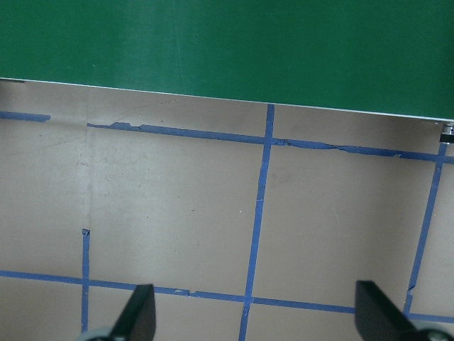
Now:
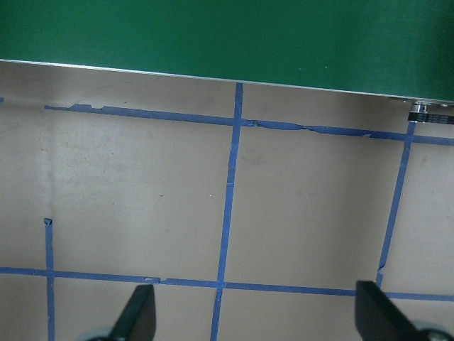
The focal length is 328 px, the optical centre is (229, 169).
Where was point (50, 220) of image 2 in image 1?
[88, 231]
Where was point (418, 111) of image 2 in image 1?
[450, 133]
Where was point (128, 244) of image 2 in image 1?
[159, 256]
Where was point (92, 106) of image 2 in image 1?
[131, 125]
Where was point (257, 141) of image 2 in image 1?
[287, 160]
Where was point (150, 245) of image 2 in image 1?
[181, 258]
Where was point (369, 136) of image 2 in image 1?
[400, 156]
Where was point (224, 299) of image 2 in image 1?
[251, 314]
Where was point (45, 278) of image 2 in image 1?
[80, 286]
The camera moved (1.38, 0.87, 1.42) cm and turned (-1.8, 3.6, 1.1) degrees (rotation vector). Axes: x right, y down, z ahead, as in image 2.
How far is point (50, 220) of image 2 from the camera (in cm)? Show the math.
Match in image 1: (88, 231)
Lens distortion: small
Corrected for the turn = (88, 231) rotated by (1.8, -3.6, -1.1) degrees = (65, 225)
Shift in x = 65 − 50 = 15 px
Pixels from centre = 65 − 229 = -164 px
Depth = (focal length × move right − pixels from centre × move ahead) ÷ shift = (328 × 1.38 − (-164) × 1.42) ÷ 15 = (452.64 − (-232.88)) ÷ 15 = 685.52 ÷ 15 = 45.7 cm
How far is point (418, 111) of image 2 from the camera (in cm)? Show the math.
Match in image 1: (450, 133)
Lens distortion: small
Corrected for the turn = (450, 133) rotated by (1.8, -3.6, -1.1) degrees = (421, 120)
Shift in y = 120 − 111 = 9 px, too small to triangulate
Depth ≈ 40.9 cm
